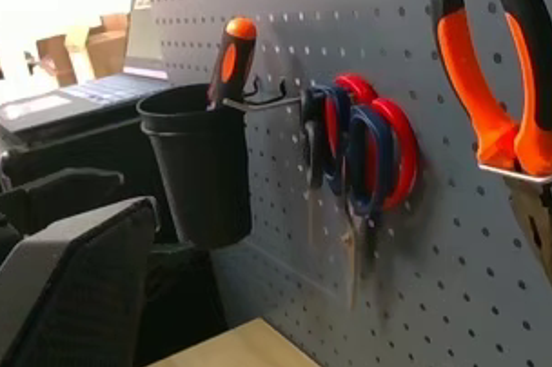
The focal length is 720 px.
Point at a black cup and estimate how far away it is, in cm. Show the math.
Pixel: (198, 146)
Opposite edges: (163, 179), (245, 151)
Span in the image = √((245 − 163)² + (179 − 151)²) = 87 px
Actual span ≈ 6.5 cm
Depth = focal length × actual span / span in the image = 720 × 6.5 / 87 = 53.8 cm
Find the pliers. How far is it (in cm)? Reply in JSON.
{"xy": [522, 148], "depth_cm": 28.4}
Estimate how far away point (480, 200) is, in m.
0.37
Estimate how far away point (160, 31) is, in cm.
73.7
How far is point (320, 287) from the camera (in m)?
0.58
